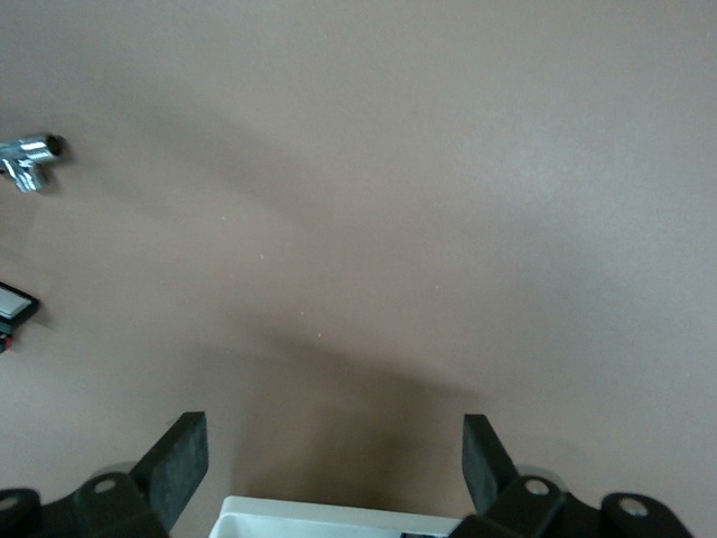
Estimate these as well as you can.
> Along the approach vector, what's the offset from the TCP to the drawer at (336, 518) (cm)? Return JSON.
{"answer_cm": 26.8}
